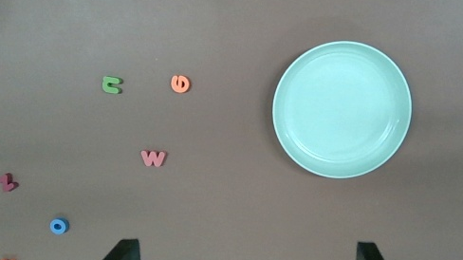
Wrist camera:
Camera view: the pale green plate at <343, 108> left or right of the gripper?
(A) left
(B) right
(B) right
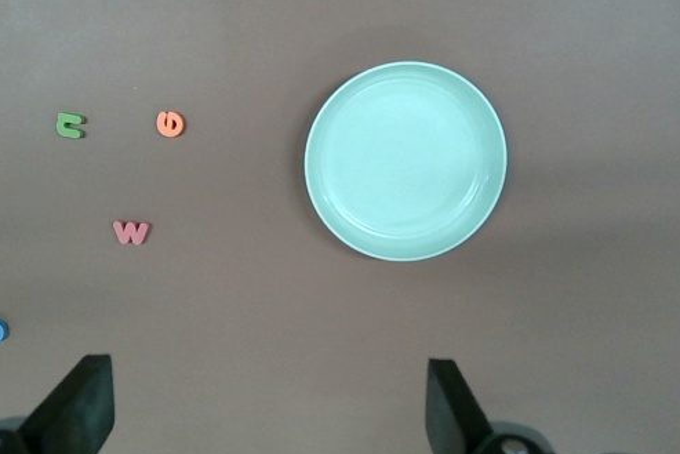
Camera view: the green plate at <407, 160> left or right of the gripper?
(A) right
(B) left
(A) right
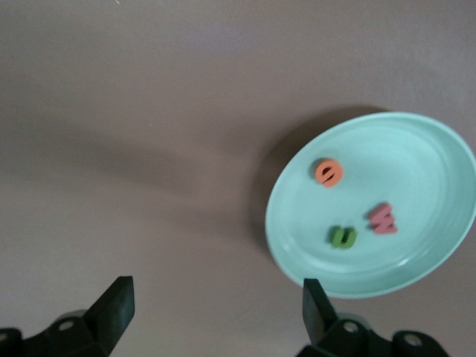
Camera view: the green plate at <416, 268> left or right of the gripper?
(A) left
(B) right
(B) right
